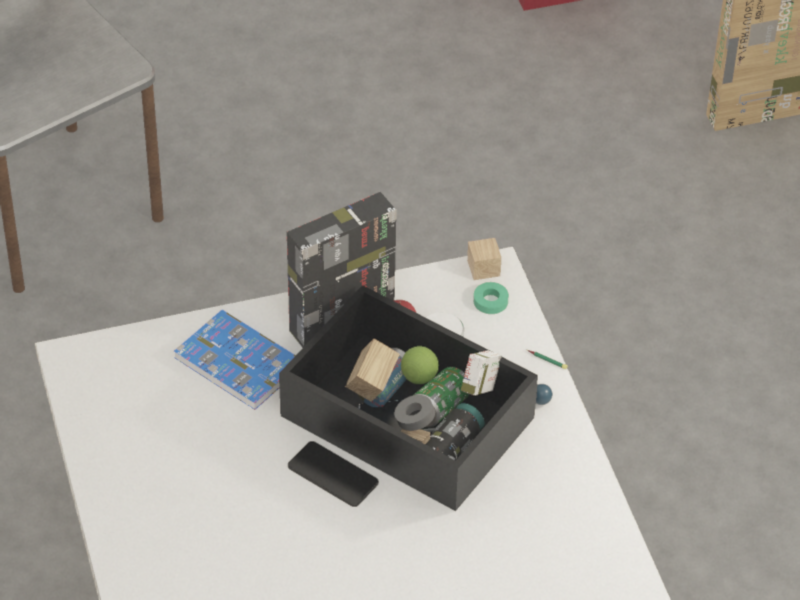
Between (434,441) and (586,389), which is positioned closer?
(434,441)

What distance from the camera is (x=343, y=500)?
4298 mm

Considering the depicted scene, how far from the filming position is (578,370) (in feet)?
17.929

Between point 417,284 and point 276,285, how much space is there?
1.018 m

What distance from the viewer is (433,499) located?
169.65 inches

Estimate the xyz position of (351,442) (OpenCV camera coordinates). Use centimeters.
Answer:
(-8.6, 25.3, 434.9)

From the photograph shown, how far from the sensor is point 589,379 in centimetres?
544.7

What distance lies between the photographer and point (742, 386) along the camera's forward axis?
17.848ft

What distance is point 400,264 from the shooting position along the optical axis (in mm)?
5676

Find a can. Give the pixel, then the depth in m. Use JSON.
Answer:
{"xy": [444, 393], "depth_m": 4.361}

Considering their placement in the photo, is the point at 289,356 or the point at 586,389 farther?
the point at 586,389

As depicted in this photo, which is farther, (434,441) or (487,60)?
(487,60)

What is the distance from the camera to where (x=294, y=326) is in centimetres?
453.6

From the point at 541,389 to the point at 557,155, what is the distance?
158.6 centimetres

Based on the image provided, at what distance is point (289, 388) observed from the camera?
14.293 feet

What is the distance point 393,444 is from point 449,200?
5.339 ft

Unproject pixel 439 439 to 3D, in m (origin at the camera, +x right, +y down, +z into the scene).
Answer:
(0.070, 0.246, 4.314)

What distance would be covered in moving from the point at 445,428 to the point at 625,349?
1.257 m
